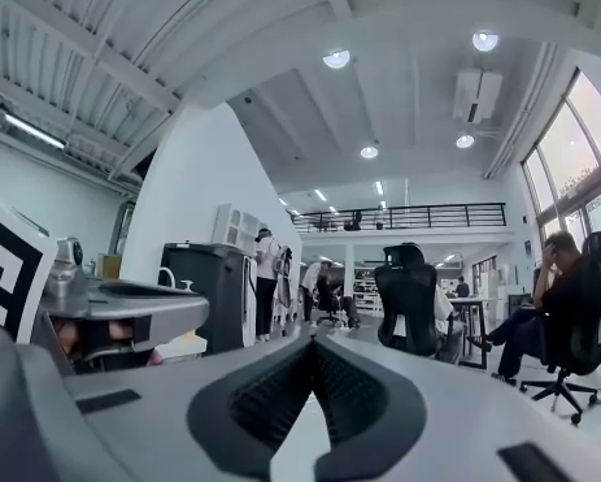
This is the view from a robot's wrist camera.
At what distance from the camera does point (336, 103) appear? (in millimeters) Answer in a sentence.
The depth of point (336, 103) is 5117 millimeters.
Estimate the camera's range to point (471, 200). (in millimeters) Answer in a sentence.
Point (471, 200) appears at a camera distance of 5121 millimeters.
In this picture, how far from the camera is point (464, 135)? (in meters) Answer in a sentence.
The z-distance from the camera to point (464, 135) is 4.14 meters.
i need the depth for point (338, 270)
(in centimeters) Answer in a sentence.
The depth of point (338, 270) is 723 centimeters.
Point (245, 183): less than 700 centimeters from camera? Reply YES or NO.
YES
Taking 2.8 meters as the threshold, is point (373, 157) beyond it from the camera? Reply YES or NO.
YES
